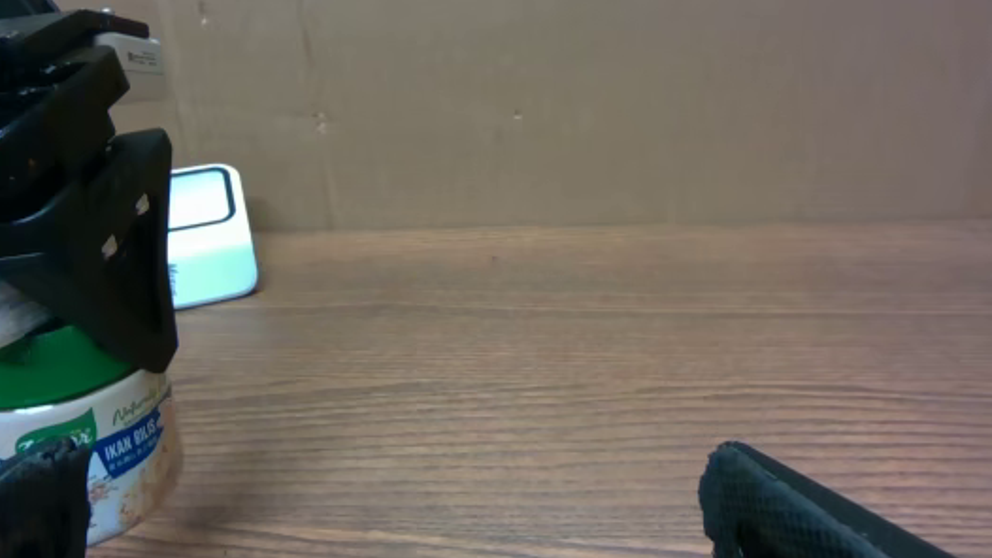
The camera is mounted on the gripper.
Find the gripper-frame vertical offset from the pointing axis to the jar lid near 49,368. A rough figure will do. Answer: Down: 4 centimetres
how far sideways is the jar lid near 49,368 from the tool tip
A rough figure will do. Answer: Left: 11 centimetres
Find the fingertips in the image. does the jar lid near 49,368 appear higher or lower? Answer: Higher
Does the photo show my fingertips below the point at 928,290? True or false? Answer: True
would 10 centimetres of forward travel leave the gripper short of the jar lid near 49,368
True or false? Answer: False
